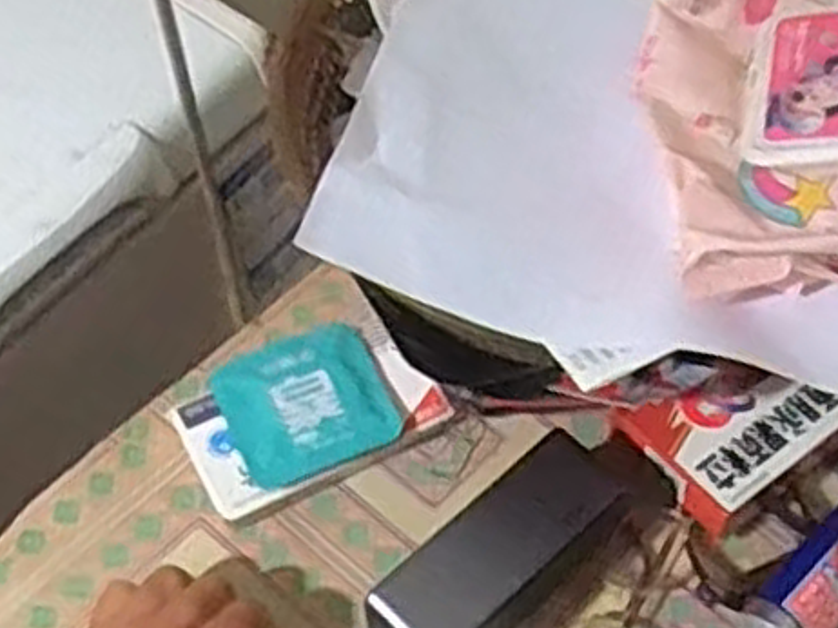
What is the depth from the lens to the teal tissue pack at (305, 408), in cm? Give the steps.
Edges: (229, 443), (384, 374)
True size across the view ≈ 8.6 cm
Size in the image = √((384 − 229)² + (443 − 374)²) = 170 px
Focal length ≈ 1200 px
Distance = focal length × true size / size in the image = 1200 × 8.6 / 170 = 60.7 cm
